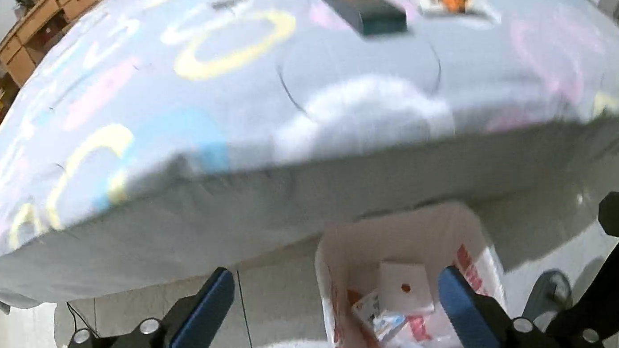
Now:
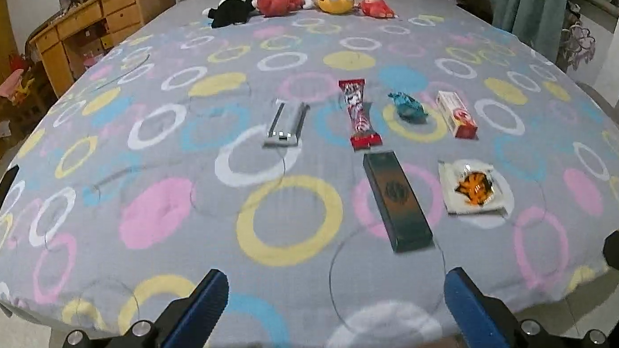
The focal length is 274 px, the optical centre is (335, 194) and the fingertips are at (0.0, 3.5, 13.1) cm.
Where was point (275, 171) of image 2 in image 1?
[223, 19]
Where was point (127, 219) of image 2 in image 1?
[74, 110]
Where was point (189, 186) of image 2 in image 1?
[134, 59]
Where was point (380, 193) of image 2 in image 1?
out of view
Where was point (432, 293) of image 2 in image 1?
[425, 69]
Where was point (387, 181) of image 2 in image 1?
out of view
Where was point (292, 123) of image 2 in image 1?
out of view
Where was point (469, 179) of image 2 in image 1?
out of view
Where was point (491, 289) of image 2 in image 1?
[505, 79]
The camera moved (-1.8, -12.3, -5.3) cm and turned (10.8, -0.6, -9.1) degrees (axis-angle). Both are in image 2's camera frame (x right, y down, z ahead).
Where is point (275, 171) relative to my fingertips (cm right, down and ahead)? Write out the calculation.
In image 1: (223, 19)
Lens distortion: too large to triangulate
Depth: about 30.1 cm
Right of the camera = (x - centre x) * depth / focal length = (275 - 335) * 30.1 / 274 = -6.6 cm
Down from the camera = (y - centre y) * depth / focal length = (171 - 194) * 30.1 / 274 = -2.5 cm
Offset = (right, down, depth) - fingertips = (-6.6, -2.5, 30.1) - (0.0, 3.5, 13.1) = (-6.6, -6.0, 17.0) cm
Between the fingers? no
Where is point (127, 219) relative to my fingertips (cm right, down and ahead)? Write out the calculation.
In image 1: (74, 110)
Lens distortion: too large to triangulate
Depth: about 24.9 cm
Right of the camera: about -24.0 cm
Down from the camera: about 2.9 cm
Offset = (right, down, depth) - fingertips = (-24.0, 2.9, 24.9) - (0.0, 3.5, 13.1) = (-24.0, -0.6, 11.8) cm
Between the fingers? no
